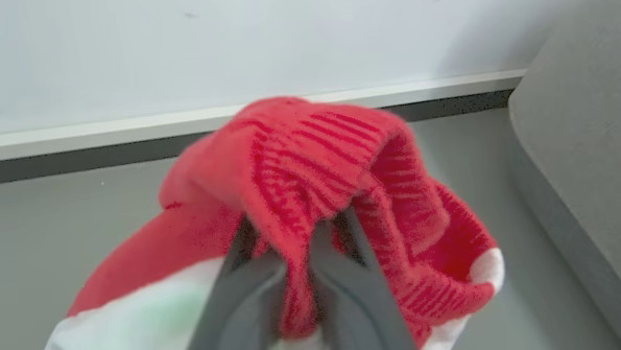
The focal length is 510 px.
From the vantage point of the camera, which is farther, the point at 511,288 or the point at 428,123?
the point at 428,123

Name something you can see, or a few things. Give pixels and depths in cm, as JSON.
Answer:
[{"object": "red garment", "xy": [337, 171], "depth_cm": 8.9}]

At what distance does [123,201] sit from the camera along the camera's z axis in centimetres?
55.6

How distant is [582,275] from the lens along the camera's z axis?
0.547m

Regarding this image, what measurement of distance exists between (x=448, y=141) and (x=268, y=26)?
32.2 centimetres

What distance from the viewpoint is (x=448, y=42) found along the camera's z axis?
24.49 inches

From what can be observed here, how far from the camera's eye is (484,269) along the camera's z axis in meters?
0.163

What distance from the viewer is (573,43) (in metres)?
0.492

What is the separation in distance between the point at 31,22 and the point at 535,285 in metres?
0.580

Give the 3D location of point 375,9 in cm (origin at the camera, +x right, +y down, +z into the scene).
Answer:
(6.9, -17.6, 53.8)

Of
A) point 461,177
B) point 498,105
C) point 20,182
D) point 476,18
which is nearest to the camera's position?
point 20,182

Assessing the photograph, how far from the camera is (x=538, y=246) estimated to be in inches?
24.57

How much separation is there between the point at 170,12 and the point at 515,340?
0.477m

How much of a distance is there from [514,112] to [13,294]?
0.556m

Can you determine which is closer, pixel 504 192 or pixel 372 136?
pixel 372 136

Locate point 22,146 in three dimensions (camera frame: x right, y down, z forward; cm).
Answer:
(-29.2, -2.9, 50.0)

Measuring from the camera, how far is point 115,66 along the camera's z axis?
47.9 centimetres

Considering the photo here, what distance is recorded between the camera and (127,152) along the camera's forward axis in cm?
57.3
